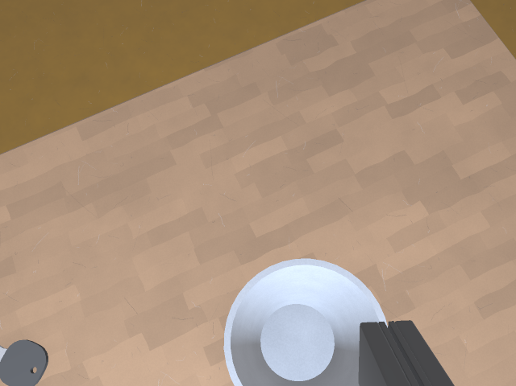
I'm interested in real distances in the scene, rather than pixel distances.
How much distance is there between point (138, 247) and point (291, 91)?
6.13 inches

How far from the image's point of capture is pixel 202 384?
0.912 ft

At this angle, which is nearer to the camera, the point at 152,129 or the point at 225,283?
the point at 225,283

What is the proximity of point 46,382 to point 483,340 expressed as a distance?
0.27 metres

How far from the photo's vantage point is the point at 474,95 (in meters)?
0.33

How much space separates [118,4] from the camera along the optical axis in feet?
4.22

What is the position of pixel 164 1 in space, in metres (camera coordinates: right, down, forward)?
(-0.260, -0.537, 1.285)

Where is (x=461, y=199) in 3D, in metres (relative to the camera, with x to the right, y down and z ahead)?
(0.136, 0.004, 0.309)

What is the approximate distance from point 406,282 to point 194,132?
0.582 ft

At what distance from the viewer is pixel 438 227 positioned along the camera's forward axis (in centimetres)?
30.4

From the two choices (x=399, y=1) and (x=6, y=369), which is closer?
(x=6, y=369)

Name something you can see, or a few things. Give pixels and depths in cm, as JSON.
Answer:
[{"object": "cup", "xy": [298, 325], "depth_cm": 28.3}, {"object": "key", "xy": [22, 363], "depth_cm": 28.2}]

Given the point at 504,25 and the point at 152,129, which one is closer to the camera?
the point at 152,129

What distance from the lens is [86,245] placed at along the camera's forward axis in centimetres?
30.8

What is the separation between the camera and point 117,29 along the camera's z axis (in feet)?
4.13

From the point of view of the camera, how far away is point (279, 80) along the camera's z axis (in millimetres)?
342

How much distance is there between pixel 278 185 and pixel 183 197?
0.216ft

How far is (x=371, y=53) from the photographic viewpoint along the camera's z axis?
34.7 centimetres
